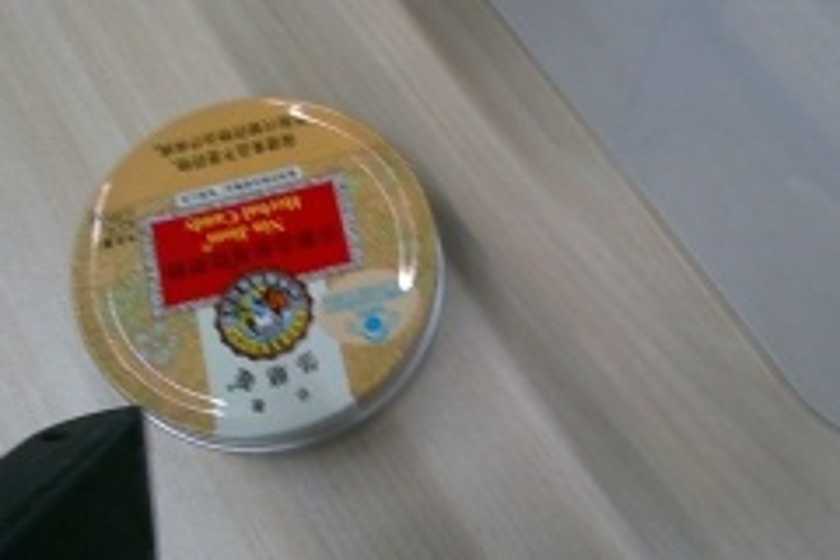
width of the round gold herbal candy tin? A rough figure will do. Say it as you would aloud.
Answer: seven centimetres
Give me the depth of the round gold herbal candy tin. A rough figure will do. Say it as you would aloud.
Answer: fourteen centimetres
